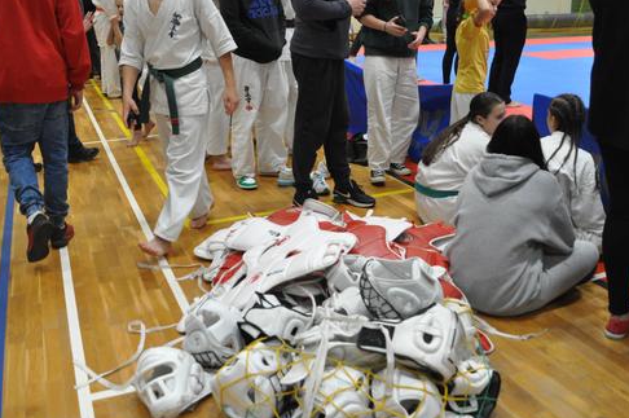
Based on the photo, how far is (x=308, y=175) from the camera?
162 inches

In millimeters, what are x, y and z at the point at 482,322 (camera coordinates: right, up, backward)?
(700, -475, -2794)

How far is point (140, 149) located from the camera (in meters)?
5.96

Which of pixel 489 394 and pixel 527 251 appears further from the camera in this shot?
pixel 527 251

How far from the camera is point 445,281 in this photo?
2861 mm

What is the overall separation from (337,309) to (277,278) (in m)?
0.33

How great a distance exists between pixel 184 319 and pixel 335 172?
179 cm

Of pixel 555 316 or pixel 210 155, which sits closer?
pixel 555 316

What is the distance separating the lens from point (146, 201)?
15.1 ft

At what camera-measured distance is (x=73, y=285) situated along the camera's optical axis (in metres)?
3.34

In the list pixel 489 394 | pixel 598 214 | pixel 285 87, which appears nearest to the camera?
pixel 489 394

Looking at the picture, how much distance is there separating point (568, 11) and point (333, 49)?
52.6ft

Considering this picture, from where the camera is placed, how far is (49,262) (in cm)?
362

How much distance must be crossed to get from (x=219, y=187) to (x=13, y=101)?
5.93 feet

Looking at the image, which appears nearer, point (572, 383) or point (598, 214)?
point (572, 383)

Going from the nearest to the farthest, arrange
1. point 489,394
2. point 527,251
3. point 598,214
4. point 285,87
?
point 489,394 → point 527,251 → point 598,214 → point 285,87

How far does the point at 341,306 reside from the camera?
252 cm

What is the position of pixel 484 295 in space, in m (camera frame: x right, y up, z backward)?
(0.73, -0.37, -2.86)

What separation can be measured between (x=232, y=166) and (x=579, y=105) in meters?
2.59

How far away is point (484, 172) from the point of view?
9.51 feet

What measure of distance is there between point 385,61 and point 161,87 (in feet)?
5.44

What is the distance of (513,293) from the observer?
9.28 ft

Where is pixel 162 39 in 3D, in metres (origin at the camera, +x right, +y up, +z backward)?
(-0.78, 0.87, -3.36)
